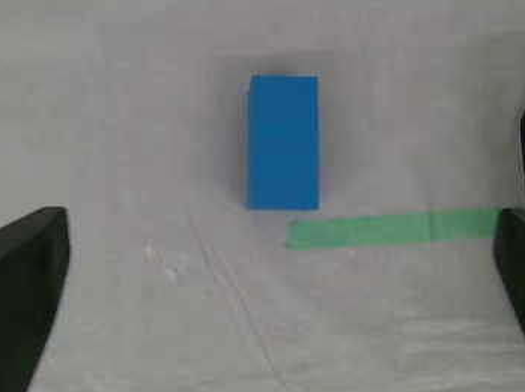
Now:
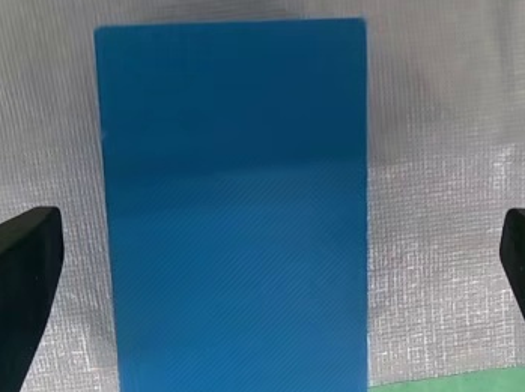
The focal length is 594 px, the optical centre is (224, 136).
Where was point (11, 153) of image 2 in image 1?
[212, 121]
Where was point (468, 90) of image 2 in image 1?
[356, 110]
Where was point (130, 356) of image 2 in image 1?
[255, 157]
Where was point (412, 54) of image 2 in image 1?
[338, 98]
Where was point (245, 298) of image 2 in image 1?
[286, 144]
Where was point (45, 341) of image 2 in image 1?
[216, 185]
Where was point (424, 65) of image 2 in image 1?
[342, 101]
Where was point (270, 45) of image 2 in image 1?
[294, 81]
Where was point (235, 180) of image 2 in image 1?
[284, 113]
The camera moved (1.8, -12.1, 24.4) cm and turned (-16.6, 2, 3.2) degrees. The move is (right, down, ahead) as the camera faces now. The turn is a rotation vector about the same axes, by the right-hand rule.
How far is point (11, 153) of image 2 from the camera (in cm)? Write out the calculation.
Match in image 1: (212, 121)
Lens distortion: small
Without the rotation = (212, 121) rotated by (16.6, -2, -3.2) degrees = (184, -56)
Shift in y = -56 - 153 = -209 px
Pixels from centre = -56 - 136 = -192 px
Depth = (focal length · move down - pixels from centre · move ahead) / shift = (594 · (-12.1) - (-192) · 24.4) / (-209) = (-7187.4 - (-4684.8)) / (-209) = -2502.6 / (-209) = 12.0 cm
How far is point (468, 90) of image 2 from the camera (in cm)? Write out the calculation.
Match in image 1: (356, 110)
Lens distortion: small
Without the rotation = (356, 110) rotated by (16.6, -2, -3.2) degrees = (335, -76)
Shift in y = -76 - 90 = -166 px
Pixels from centre = -76 - 136 = -212 px
Depth = (focal length · move down - pixels from centre · move ahead) / shift = (594 · (-12.1) - (-212) · 24.4) / (-166) = (-7187.4 - (-5172.8)) / (-166) = -2014.6 / (-166) = 12.1 cm
